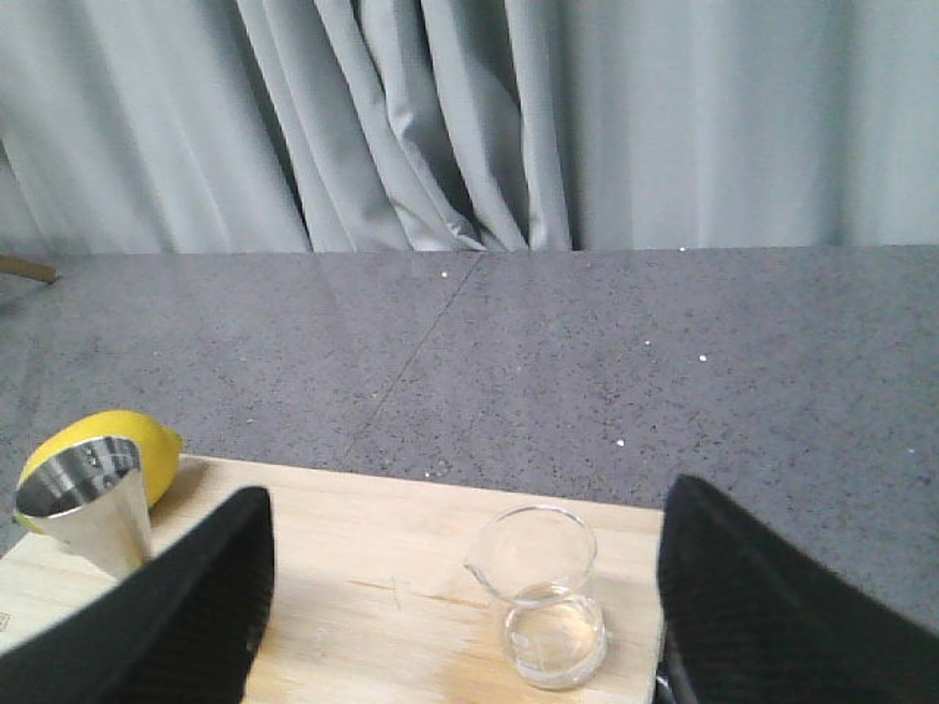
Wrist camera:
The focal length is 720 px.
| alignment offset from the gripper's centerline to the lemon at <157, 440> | left: 18.0 cm, then down: 13.2 cm |
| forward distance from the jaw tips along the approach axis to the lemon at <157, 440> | 27.5 cm |
